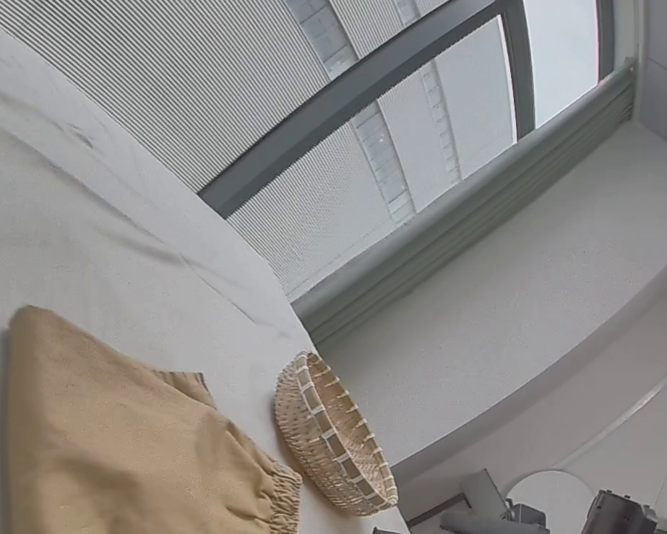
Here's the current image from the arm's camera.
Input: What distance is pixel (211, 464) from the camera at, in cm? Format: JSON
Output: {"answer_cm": 23}
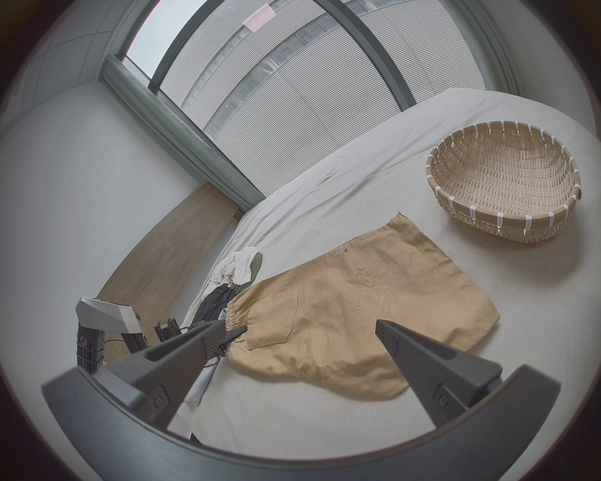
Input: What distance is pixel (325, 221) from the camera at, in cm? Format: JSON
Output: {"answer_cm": 47}
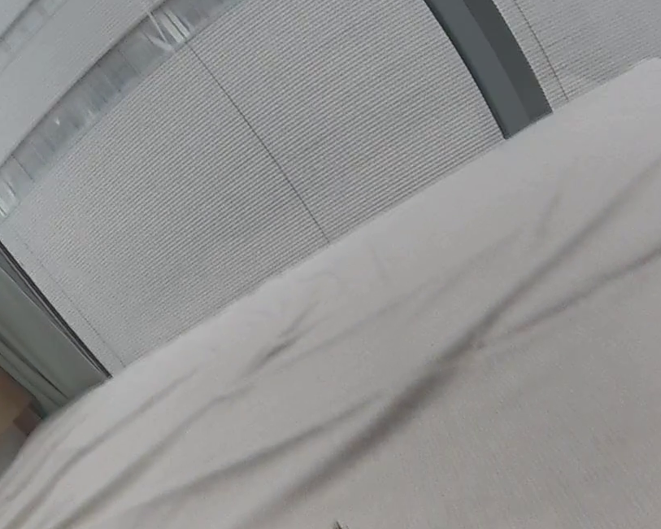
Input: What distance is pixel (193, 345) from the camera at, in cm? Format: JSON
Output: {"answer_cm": 85}
